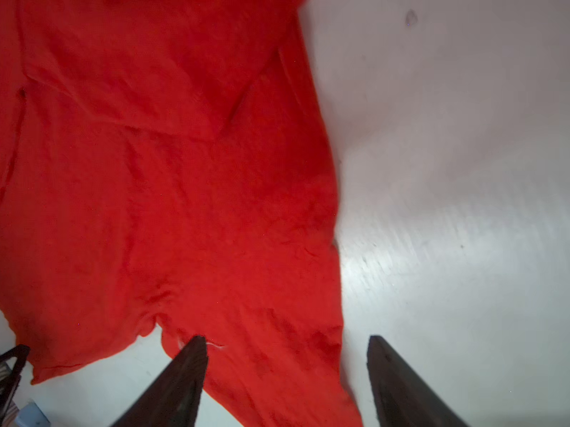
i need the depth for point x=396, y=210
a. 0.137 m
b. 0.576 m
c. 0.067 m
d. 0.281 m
a
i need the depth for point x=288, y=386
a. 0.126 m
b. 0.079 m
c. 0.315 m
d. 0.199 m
d
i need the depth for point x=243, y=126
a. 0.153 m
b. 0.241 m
a
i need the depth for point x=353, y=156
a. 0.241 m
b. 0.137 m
b
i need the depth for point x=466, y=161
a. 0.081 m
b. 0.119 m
b
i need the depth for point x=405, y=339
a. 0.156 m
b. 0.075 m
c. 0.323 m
a
